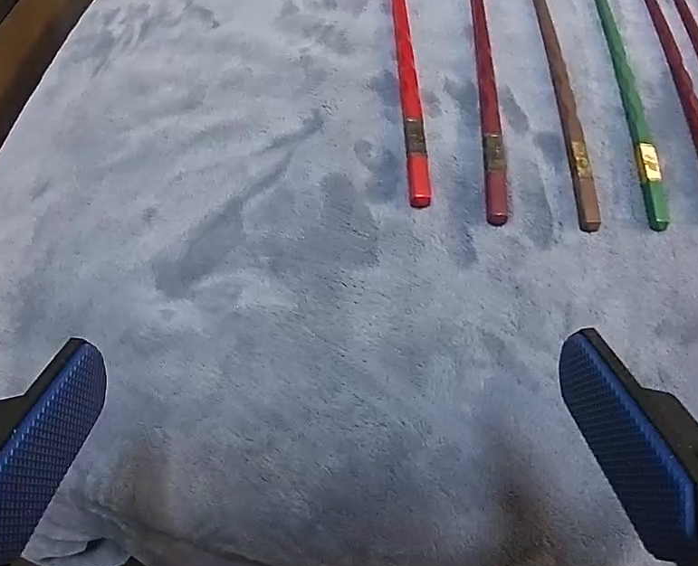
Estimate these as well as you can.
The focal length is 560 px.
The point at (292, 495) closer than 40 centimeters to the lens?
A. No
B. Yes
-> B
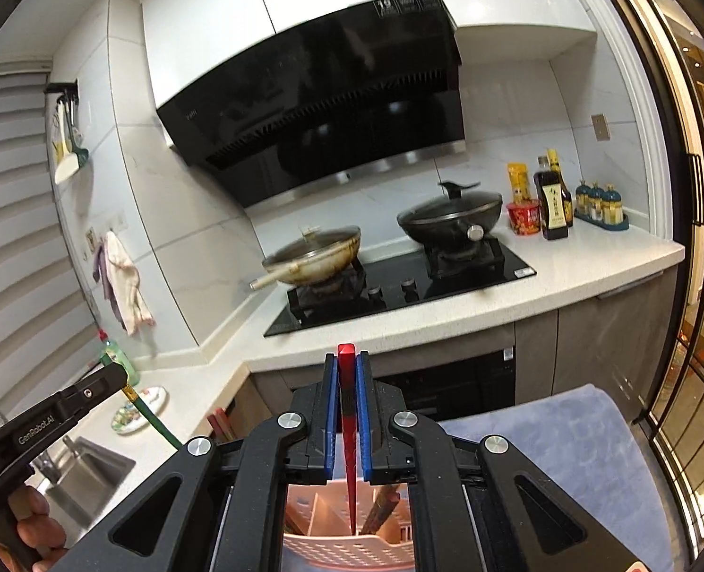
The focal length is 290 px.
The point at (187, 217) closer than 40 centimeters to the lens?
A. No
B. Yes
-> A
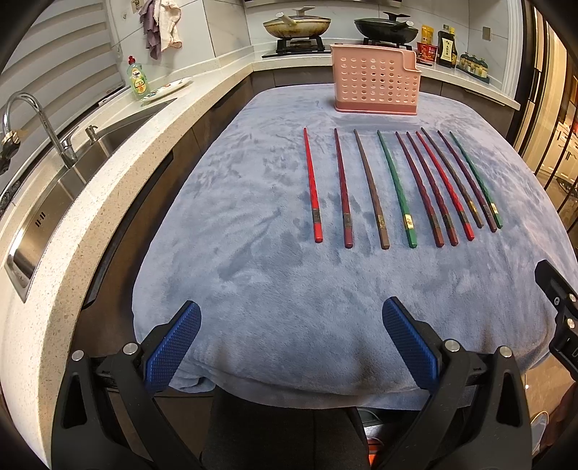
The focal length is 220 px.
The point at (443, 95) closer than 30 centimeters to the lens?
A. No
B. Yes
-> A
